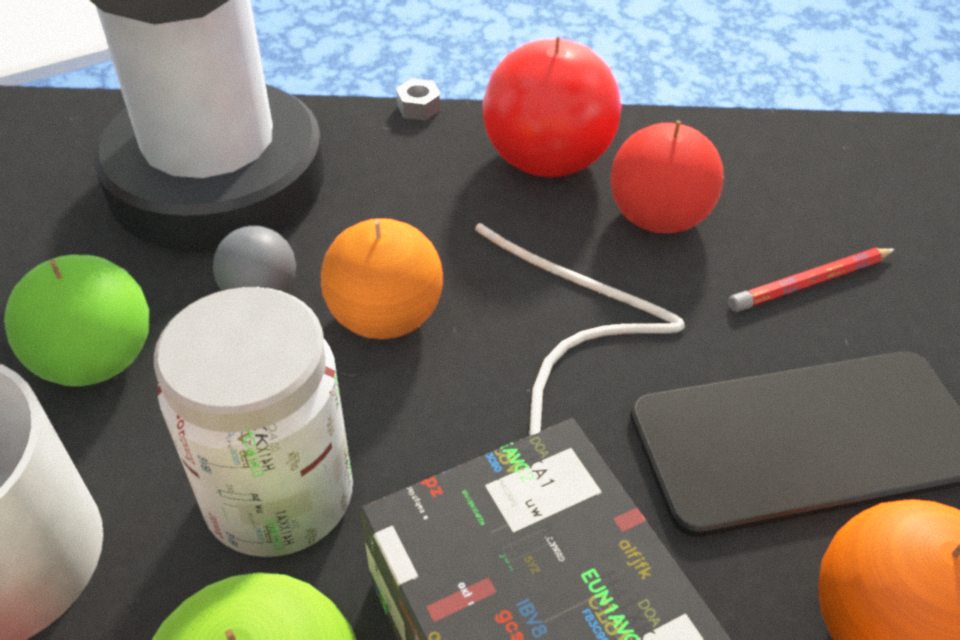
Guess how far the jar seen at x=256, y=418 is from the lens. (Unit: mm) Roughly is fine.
Roughly 329 mm
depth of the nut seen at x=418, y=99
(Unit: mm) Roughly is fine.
Roughly 611 mm
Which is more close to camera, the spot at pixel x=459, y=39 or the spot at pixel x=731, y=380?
The spot at pixel x=731, y=380
